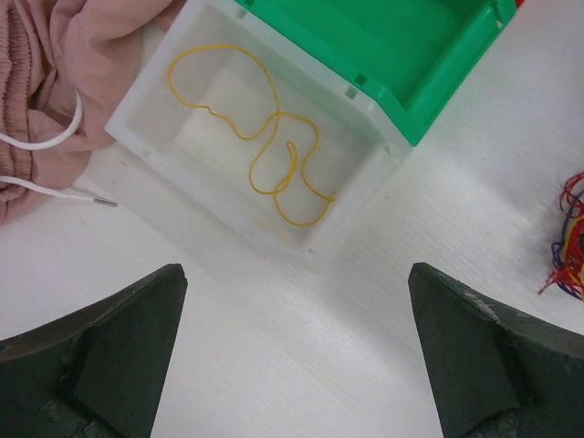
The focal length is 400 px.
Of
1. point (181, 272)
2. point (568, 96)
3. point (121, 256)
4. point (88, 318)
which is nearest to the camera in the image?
point (88, 318)

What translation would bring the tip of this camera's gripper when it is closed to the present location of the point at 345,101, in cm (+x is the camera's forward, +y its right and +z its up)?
(10.5, 3.3, 9.5)

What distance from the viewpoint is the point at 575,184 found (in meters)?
0.30

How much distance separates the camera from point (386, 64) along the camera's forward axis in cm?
31.7

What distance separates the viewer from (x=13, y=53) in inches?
12.48

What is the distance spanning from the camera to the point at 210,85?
0.34m

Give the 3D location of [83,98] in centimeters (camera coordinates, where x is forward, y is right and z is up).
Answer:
(30.7, -16.1, 9.4)

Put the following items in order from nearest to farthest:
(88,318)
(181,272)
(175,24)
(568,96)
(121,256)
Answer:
(88,318)
(181,272)
(175,24)
(568,96)
(121,256)

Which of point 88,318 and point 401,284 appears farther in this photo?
point 401,284

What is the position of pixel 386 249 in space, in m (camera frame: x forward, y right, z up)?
(0.327, 0.079, -0.026)

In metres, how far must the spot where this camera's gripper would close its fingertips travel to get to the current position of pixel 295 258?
0.15

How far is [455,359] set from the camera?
4.09 inches

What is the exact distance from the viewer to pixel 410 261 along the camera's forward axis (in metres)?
0.33

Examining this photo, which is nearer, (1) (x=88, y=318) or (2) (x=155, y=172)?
(1) (x=88, y=318)

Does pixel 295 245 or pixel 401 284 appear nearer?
pixel 295 245

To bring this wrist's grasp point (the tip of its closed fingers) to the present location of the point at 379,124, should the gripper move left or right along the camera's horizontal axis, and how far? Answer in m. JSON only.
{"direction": "right", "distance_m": 0.056}

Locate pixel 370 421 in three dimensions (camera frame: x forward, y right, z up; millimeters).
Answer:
(335, 68, -174)

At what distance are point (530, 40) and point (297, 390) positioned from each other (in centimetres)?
34.4

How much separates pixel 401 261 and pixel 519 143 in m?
0.13

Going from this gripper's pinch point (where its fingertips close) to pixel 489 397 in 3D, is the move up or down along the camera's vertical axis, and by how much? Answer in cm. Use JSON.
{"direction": "down", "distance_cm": 2.0}

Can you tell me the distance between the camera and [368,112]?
0.817ft

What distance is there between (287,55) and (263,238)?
125mm

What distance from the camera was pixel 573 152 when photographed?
304 mm

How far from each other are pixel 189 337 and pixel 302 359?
103mm

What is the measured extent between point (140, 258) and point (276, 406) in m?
0.18

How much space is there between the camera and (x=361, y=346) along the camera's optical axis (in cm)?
33.3
